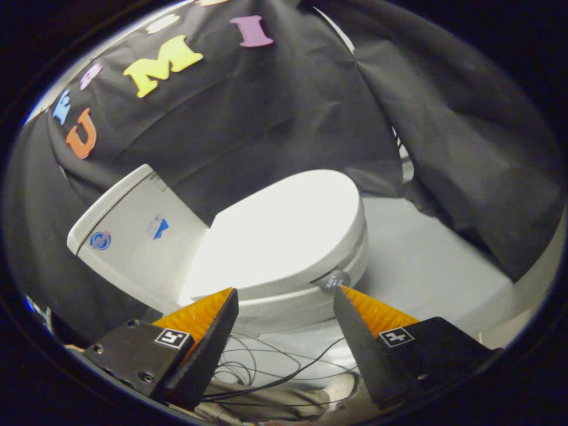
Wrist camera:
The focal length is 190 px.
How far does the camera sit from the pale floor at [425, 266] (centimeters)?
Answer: Its depth is about 54.5 cm.
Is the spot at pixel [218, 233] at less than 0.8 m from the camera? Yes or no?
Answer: Yes
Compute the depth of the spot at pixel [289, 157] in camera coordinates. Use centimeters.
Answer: 100.1 cm.
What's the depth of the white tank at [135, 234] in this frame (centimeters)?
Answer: Roughly 35.9 cm from the viewpoint.
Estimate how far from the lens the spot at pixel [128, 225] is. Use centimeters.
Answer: 34.5 cm or so.
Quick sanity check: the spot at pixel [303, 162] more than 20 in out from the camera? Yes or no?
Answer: Yes
